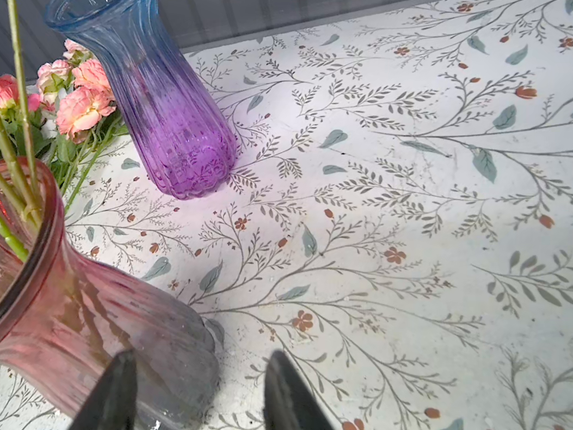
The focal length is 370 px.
Taking depth into account, what's the distance between the point at (219, 9) and the point at (216, 40), in cm? Answer: 5.5
Compared with the point at (381, 419), is the point at (79, 415) farther from the camera? (Y/N) Answer: N
i need the depth for the point at (216, 40)
[cm] Answer: 59.2
the point at (219, 9) or the point at (512, 409) nearer to camera Answer: point at (512, 409)
Which lies at a shorter distance from the camera: the point at (333, 290) or the point at (190, 48)? Answer: point at (333, 290)
If you stretched a string from the point at (79, 415) straight to the point at (381, 419), how long would it be, in cm? Answer: 24.9
